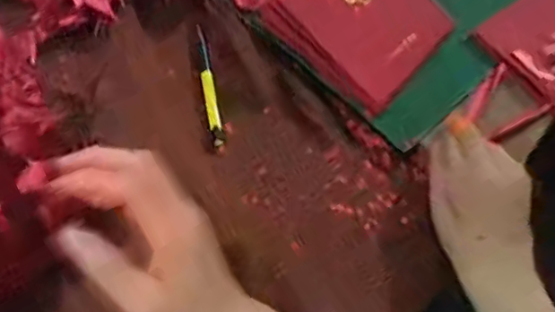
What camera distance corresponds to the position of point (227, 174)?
1.600 feet

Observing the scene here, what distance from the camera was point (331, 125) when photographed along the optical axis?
528 mm

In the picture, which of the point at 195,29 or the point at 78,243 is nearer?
the point at 78,243

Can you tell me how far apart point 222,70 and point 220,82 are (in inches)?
0.52

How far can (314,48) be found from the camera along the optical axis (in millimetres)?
529

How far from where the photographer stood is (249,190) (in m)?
0.486

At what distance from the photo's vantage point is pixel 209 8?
544 millimetres

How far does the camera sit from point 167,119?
500 mm

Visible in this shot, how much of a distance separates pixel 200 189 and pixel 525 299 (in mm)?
261

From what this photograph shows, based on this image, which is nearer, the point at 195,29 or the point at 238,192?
the point at 238,192

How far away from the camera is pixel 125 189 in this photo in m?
0.262

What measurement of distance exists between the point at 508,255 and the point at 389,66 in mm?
190

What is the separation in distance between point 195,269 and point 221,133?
22.8 cm

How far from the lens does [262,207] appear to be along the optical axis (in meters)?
0.483

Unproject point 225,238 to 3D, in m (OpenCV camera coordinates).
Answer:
(-0.044, 0.067, 0.466)

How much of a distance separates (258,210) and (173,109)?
0.392ft

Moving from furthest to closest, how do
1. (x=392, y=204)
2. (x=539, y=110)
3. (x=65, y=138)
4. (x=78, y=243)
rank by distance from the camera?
(x=539, y=110), (x=392, y=204), (x=65, y=138), (x=78, y=243)

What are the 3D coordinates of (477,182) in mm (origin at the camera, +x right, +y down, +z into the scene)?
(155, 20, 478)

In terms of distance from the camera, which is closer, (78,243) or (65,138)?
(78,243)

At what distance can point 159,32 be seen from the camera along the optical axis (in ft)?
1.746

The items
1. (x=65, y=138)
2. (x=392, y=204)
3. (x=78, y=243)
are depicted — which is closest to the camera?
(x=78, y=243)

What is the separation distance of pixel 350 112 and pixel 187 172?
0.161 meters

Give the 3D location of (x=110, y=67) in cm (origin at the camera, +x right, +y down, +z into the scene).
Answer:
(-15.7, -8.3, 51.0)
